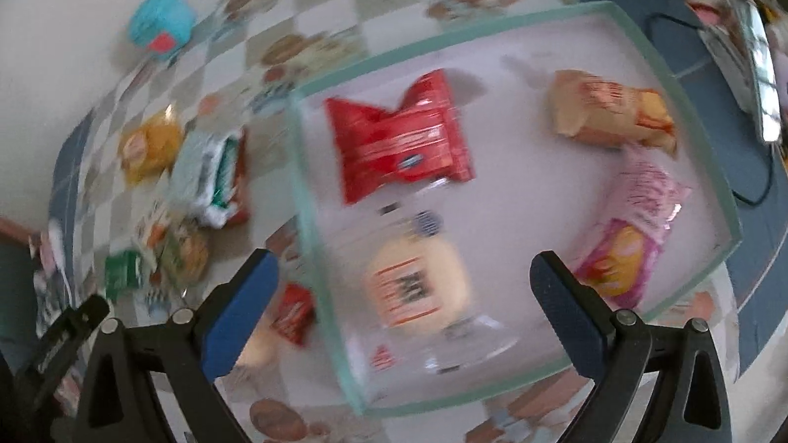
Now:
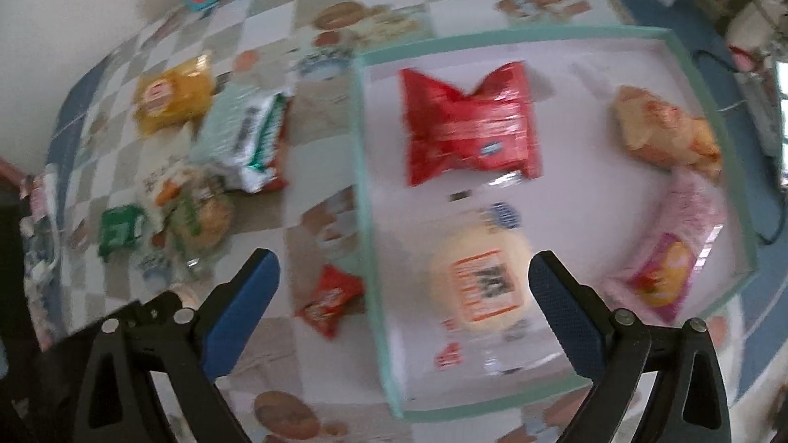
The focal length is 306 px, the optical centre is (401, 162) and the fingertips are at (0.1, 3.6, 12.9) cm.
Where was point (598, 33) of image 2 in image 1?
[529, 20]
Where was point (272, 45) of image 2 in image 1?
[229, 86]
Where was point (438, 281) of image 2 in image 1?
[368, 290]
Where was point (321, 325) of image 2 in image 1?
[290, 336]
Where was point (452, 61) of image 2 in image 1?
[381, 78]
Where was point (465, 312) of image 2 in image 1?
[387, 318]
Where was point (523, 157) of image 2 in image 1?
[447, 163]
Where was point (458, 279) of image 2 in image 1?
[380, 288]
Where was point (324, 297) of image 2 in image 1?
[288, 311]
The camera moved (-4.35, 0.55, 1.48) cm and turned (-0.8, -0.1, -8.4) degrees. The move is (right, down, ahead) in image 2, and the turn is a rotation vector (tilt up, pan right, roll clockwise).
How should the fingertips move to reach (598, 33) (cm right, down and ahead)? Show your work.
Match in image 1: (529, 20)
Lens distortion: too large to triangulate
Estimated depth ≈ 19.9 cm
Right of the camera ≈ 16.4 cm
Down from the camera ≈ -10.7 cm
From the fingertips = (right, down, depth) - fingertips = (16.4, -10.7, 19.9) - (0.1, 3.6, 12.9) = (16.3, -14.3, 7.0) cm
Between the fingers? no
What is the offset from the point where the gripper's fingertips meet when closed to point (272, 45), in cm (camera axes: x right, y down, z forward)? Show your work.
Match in image 1: (229, 86)
Lens distortion: too large to triangulate
Estimated depth ≈ 27.0 cm
Right of the camera ≈ -12.9 cm
Down from the camera ≈ -11.7 cm
From the fingertips = (right, down, depth) - fingertips = (-12.9, -11.7, 27.0) - (0.1, 3.6, 12.9) = (-13.0, -15.3, 14.1) cm
Between the fingers? no
